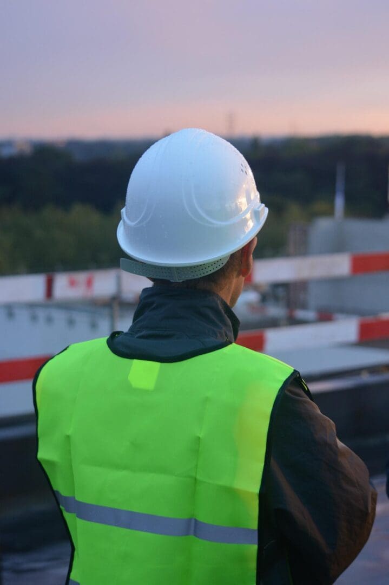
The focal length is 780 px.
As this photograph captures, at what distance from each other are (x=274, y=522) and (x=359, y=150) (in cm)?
5724

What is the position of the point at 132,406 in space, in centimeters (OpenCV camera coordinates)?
(-13, 24, 166)

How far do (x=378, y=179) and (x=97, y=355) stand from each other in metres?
56.5

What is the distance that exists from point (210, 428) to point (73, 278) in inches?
146

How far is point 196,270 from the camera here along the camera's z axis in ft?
5.96

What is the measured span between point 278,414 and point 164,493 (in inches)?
11.1

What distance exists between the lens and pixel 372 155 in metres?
56.3

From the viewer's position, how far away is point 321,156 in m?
65.0

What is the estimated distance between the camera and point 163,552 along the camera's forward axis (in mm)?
1578

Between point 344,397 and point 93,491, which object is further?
point 344,397

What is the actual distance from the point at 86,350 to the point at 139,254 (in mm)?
267

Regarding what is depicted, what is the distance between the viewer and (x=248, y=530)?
156cm

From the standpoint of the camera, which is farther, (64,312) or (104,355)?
(64,312)

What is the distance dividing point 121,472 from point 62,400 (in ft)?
0.74

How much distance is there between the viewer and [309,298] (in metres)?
24.4

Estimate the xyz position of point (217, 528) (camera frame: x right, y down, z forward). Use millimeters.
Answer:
(45, 471, 1560)

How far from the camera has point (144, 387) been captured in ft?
5.42

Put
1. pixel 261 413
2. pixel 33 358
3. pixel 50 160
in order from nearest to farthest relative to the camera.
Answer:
1. pixel 261 413
2. pixel 33 358
3. pixel 50 160

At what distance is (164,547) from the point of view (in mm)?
1576

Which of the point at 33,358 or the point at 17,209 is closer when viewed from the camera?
the point at 33,358

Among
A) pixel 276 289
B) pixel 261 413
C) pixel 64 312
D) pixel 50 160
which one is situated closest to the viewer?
pixel 261 413

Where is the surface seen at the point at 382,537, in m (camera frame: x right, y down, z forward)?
(1.09, 1.42, 4.53)

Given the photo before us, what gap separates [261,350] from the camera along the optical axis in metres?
5.84
